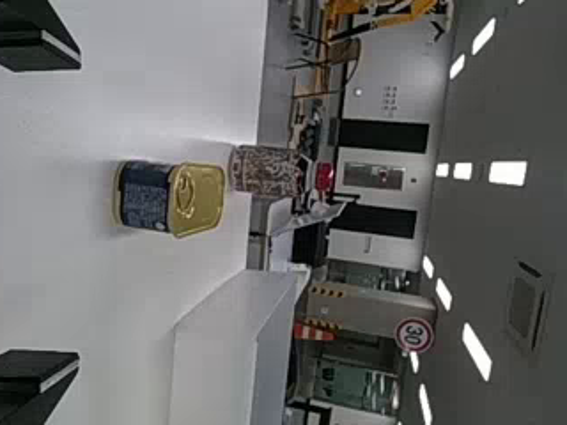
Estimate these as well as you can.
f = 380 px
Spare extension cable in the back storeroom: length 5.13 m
(1) camera to point column 509, row 188 distance pls
Answer in meters.
Solution: About 4.61 m.
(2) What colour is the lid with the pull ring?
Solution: The lid is gold.
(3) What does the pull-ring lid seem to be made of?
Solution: It looks like metal.
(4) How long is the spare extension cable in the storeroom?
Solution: 5.13 m
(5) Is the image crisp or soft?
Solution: It's fairly soft and low resolution, with little fine detail.
